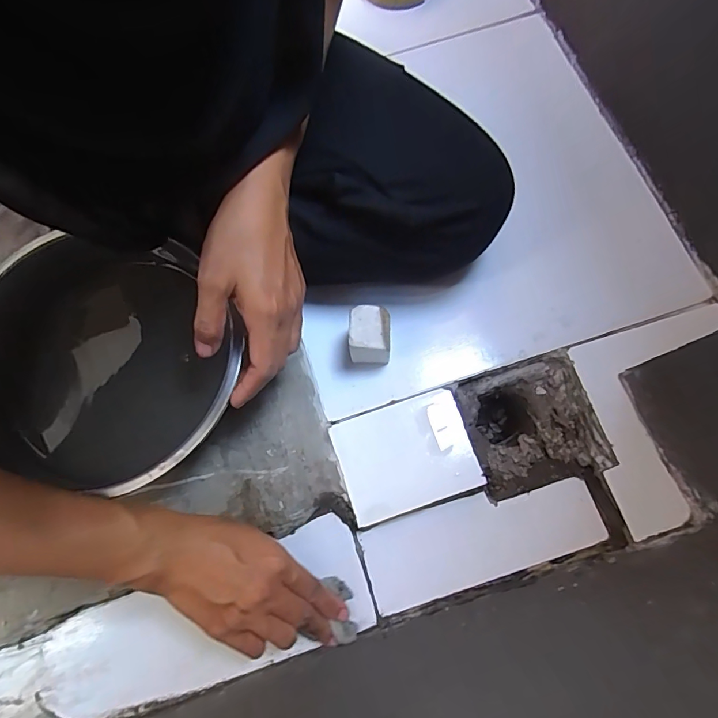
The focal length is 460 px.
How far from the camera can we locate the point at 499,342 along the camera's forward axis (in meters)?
0.43

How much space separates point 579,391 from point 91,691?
0.49 m

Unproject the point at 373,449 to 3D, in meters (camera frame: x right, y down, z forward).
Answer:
(0.013, 0.082, 0.414)

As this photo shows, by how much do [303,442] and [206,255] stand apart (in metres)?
0.19

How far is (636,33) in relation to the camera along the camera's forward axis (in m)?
0.42

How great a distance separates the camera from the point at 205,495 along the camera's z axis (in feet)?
1.32

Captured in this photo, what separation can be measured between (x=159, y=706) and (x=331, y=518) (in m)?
0.20

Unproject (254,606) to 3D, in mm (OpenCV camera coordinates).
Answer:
(-74, 175, 323)

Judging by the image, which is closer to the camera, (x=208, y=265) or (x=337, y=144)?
(x=208, y=265)

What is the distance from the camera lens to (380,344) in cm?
38.8

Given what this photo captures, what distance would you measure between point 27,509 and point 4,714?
239mm

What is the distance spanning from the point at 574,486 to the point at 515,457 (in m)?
0.06

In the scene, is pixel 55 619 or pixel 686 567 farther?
pixel 55 619

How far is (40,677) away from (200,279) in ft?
1.20

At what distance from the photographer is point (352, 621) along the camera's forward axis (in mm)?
382

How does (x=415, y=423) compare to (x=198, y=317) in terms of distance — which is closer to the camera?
(x=198, y=317)

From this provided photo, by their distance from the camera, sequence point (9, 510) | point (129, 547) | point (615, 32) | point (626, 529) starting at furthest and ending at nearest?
point (615, 32) → point (626, 529) → point (129, 547) → point (9, 510)

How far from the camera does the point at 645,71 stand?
42.0 centimetres

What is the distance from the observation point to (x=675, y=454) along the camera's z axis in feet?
1.22

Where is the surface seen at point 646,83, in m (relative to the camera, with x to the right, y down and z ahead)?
(0.267, -0.256, 0.424)

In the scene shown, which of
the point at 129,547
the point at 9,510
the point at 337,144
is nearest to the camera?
the point at 9,510

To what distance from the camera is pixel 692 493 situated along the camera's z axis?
367 mm

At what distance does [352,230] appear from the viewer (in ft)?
1.16
